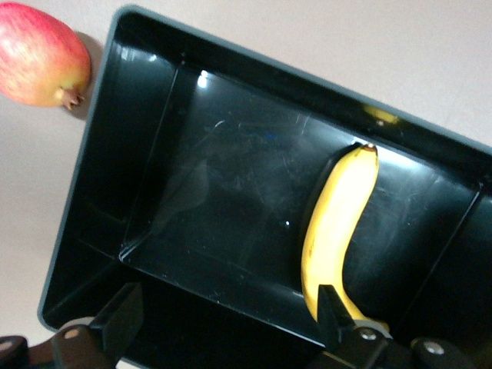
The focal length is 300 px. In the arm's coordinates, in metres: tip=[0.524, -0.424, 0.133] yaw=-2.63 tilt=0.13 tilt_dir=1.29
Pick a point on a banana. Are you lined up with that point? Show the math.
Banana: at (350, 182)
Where the gripper would land: (250, 226)
Error right in the picture ≈ 0.087 m
Error up in the picture ≈ 0.050 m
Picture right, in the arm's axes = (cos(yaw), sin(yaw)) = (cos(-2.63), sin(-2.63)) = (-0.872, -0.490)
Picture up, in the arm's axes = (-sin(yaw), cos(yaw)) = (0.490, -0.872)
Move = error right × picture right + error up × picture up = 0.087 × (-0.872, -0.490) + 0.050 × (0.490, -0.872) = (-0.051, -0.086) m
Goal = tip + move = (0.524, -0.424) + (-0.051, -0.086) = (0.473, -0.510) m
Length of the move = √((-0.051)² + (-0.086)²) = 0.100 m
Lined up (within 0.02 m)? 0.100 ≥ 0.02, so no
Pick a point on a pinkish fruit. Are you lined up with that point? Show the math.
Pinkish fruit: at (44, 61)
Where the gripper would land: (250, 226)
Error right in the picture ≈ -0.150 m
Error up in the picture ≈ 0.148 m
Picture right, in the arm's axes = (cos(yaw), sin(yaw)) = (cos(-2.63), sin(-2.63)) = (-0.872, -0.490)
Picture up, in the arm's axes = (-sin(yaw), cos(yaw)) = (0.490, -0.872)
Move = error right × picture right + error up × picture up = -0.150 × (-0.872, -0.490) + 0.148 × (0.490, -0.872) = (0.203, -0.056) m
Goal = tip + move = (0.524, -0.424) + (0.203, -0.056) = (0.727, -0.480) m
Length of the move = √(0.203² + (-0.056)²) = 0.211 m
Lined up (within 0.02 m)? 0.211 ≥ 0.02, so no
